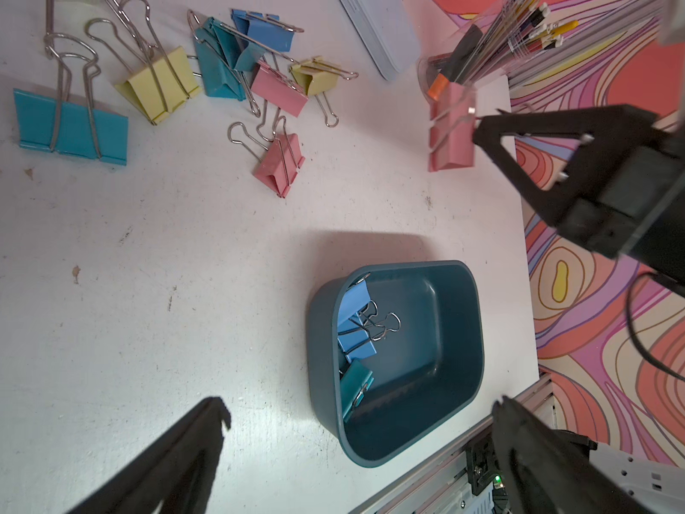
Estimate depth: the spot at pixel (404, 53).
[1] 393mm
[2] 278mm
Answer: [1] 393mm
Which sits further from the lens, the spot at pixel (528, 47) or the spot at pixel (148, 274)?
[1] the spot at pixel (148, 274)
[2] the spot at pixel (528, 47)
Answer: [2] the spot at pixel (528, 47)
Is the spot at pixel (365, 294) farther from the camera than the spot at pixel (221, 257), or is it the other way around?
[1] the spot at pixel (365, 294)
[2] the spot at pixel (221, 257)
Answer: [1] the spot at pixel (365, 294)
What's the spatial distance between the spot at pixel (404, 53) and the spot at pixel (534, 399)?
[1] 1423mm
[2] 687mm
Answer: [2] 687mm
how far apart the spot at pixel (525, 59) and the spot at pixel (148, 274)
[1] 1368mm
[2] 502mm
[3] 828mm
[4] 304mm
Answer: [2] 502mm
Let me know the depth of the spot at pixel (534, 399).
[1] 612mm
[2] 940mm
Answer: [1] 612mm
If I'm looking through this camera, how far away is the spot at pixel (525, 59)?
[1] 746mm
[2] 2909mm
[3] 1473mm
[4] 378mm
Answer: [4] 378mm
